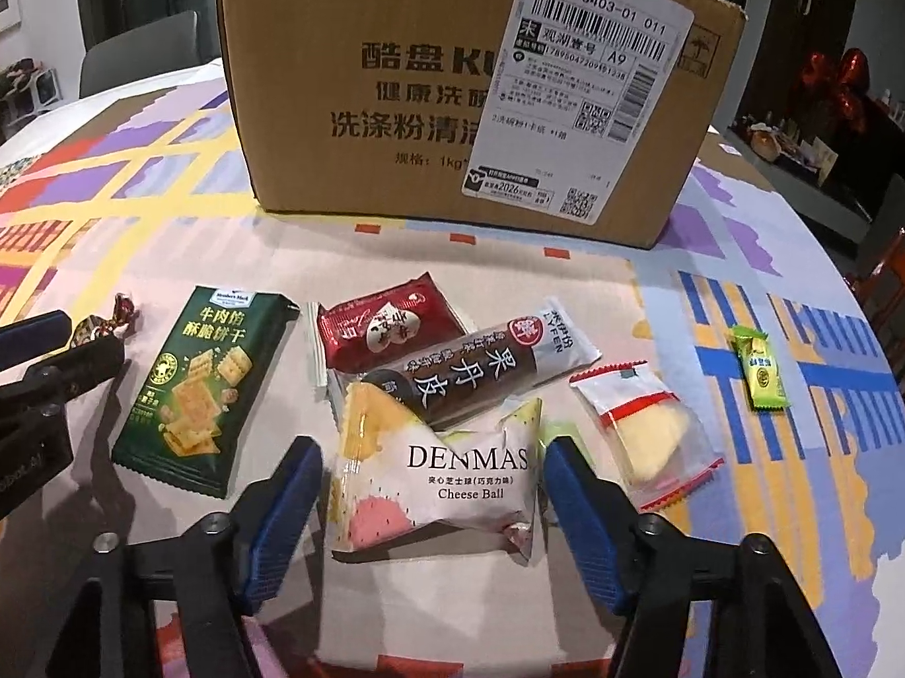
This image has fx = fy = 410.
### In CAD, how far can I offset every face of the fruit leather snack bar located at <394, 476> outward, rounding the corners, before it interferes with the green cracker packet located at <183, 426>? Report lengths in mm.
approx. 37 mm

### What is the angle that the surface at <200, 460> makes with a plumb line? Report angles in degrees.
approx. 72 degrees

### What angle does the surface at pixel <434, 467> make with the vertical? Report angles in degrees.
approx. 71 degrees

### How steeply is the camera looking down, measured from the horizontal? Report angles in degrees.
approx. 52 degrees

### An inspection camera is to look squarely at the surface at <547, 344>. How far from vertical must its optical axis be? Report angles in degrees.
approx. 33 degrees

